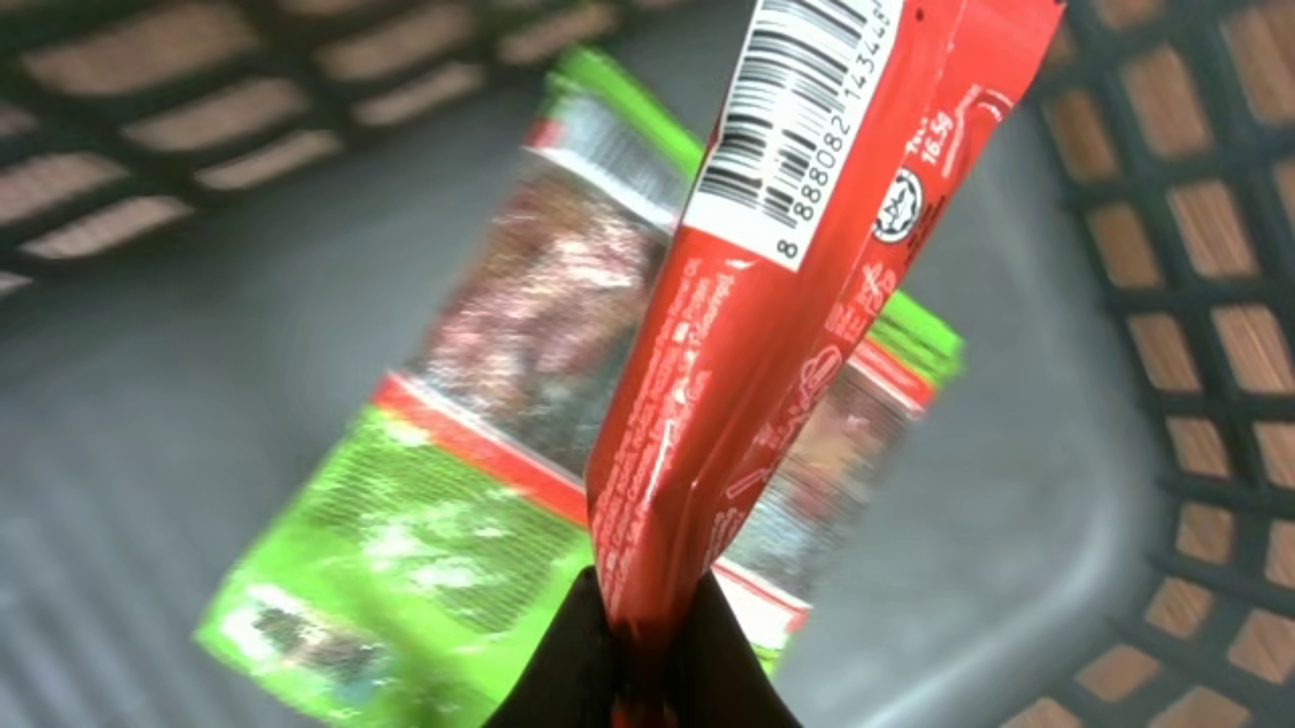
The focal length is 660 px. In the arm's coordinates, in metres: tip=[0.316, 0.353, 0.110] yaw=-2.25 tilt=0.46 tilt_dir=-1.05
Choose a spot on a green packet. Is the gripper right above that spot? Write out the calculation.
Green packet: pixel (389, 599)
Spot straight below the gripper: (642, 598)
Offset right in the picture ~ -0.050 m
Offset up in the picture ~ -0.027 m
Picture right, in the arm's axes = (cos(yaw), sin(yaw)) = (cos(-2.25), sin(-2.25)) = (-0.628, -0.778)
Picture up, in the arm's axes = (-sin(yaw), cos(yaw)) = (0.778, -0.628)
Move = offset right * picture right + offset up * picture up = -0.050 * (-0.628, -0.778) + (-0.027) * (0.778, -0.628) = (0.010, 0.056) m
Goal = tip + move = (0.316, 0.353) + (0.010, 0.056) = (0.326, 0.409) m
Distance to move = sqrt(0.010**2 + 0.056**2) = 0.057 m
Lined up (within 0.02 m)? 0.057 >= 0.02, so no
